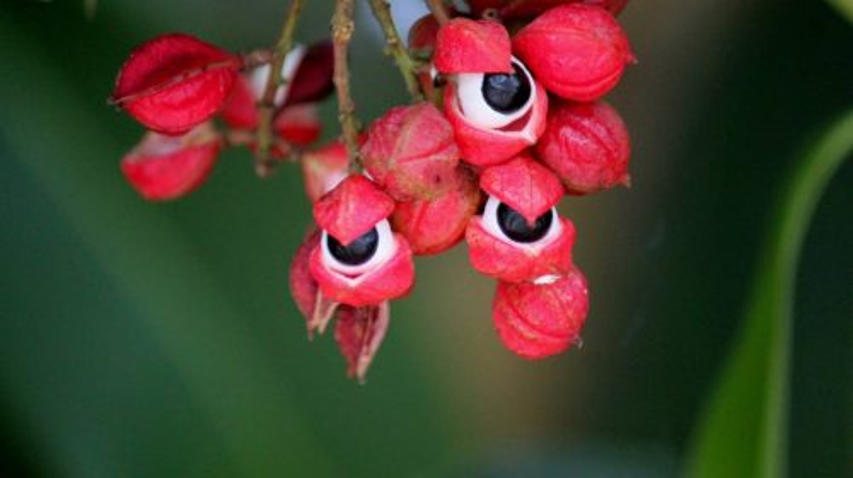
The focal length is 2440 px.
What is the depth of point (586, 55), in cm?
48.7
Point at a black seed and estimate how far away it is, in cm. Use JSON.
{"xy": [522, 226], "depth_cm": 48.9}
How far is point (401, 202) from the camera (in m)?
0.489
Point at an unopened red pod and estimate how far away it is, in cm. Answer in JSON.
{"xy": [174, 82], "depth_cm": 49.9}
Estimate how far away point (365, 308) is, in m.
0.507
